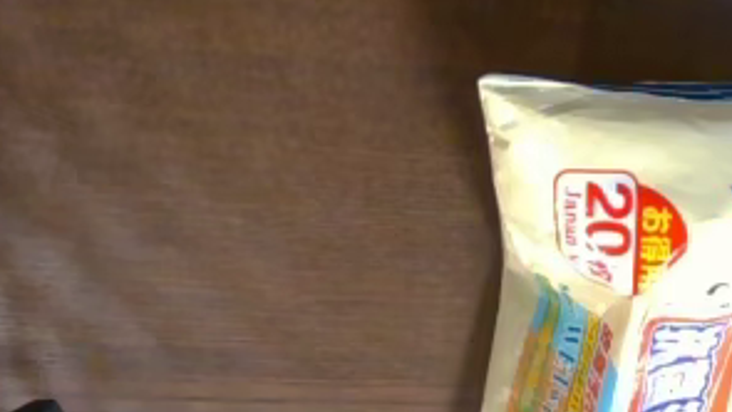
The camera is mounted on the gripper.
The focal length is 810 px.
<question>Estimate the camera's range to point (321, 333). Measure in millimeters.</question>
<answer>Approximately 279 millimeters</answer>
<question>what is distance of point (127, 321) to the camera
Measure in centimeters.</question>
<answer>Approximately 28.7 centimeters</answer>
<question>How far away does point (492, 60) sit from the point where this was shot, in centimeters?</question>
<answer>Approximately 23.9 centimeters</answer>
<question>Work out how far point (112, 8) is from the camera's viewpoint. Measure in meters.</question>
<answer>Approximately 0.249 meters</answer>
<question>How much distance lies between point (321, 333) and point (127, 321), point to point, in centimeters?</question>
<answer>Approximately 6.5 centimeters</answer>
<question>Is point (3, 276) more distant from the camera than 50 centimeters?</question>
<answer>No</answer>
